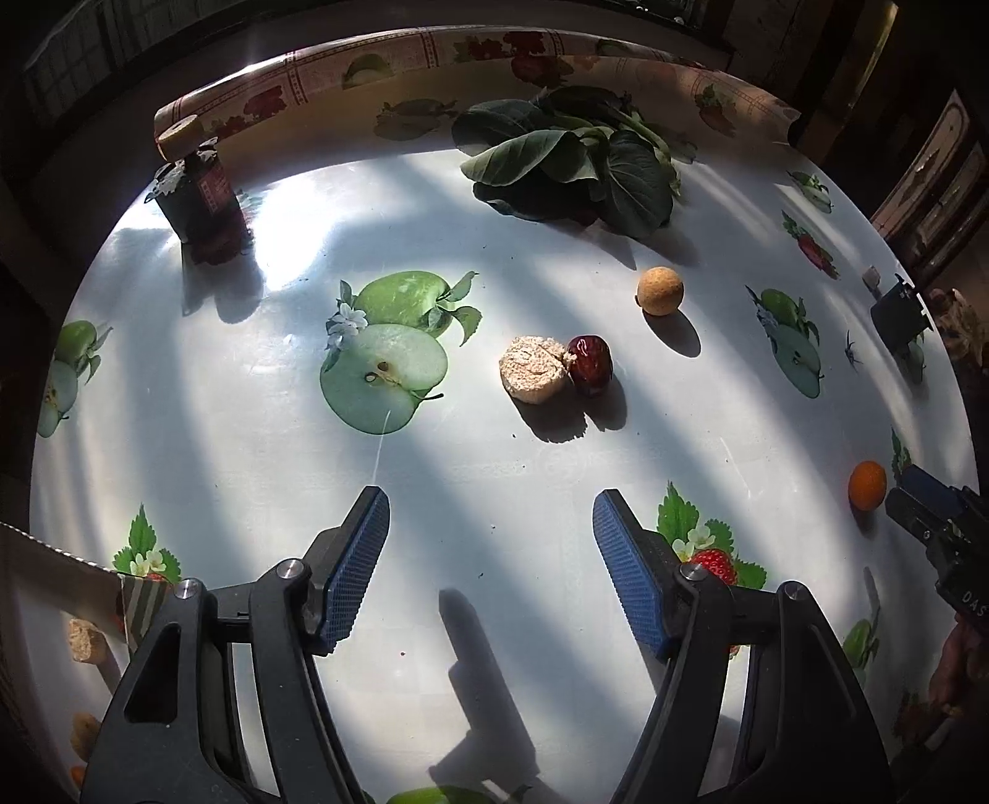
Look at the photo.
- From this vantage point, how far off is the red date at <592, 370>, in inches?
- 6.3 in.
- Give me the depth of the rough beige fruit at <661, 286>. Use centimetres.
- 17.8 cm.
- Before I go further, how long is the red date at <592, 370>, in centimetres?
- 2.7 cm.
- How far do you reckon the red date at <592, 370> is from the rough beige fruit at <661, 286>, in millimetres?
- 67 mm.
